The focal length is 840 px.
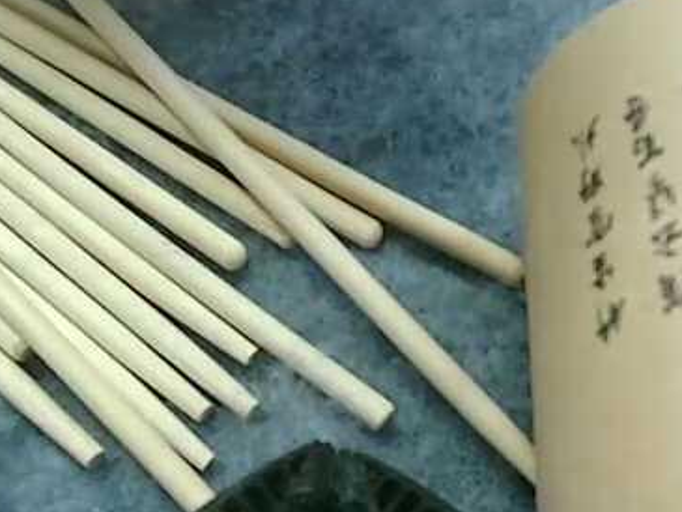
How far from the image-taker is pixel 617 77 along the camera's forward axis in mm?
110

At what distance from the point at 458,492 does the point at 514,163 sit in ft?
0.21

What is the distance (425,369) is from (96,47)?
0.307 ft

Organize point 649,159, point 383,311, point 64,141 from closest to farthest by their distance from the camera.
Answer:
point 649,159 → point 383,311 → point 64,141

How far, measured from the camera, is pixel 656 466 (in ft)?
0.28

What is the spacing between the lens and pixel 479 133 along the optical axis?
164mm

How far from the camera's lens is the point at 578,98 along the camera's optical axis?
114 mm

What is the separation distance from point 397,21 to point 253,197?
48 mm

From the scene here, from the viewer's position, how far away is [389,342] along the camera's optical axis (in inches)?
6.01

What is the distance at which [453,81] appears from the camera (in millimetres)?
169

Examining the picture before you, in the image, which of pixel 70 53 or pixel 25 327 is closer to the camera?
pixel 25 327

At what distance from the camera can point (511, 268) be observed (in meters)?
0.15

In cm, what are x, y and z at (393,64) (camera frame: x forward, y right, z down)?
(17.2, 1.1, -3.8)

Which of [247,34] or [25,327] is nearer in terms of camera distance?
[25,327]

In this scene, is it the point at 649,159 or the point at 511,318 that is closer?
the point at 649,159

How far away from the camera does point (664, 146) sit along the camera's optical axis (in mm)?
101

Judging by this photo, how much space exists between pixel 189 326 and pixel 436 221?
0.162 ft

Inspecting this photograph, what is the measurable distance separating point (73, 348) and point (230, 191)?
4.1cm

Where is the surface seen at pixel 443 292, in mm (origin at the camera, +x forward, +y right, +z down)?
(155, 19, 7)

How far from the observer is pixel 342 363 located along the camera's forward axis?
0.501 feet

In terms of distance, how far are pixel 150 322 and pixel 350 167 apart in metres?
0.05

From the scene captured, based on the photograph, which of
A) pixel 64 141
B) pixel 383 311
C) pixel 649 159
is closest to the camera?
pixel 649 159

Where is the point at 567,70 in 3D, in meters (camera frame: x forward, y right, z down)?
(0.119, 0.032, -0.026)
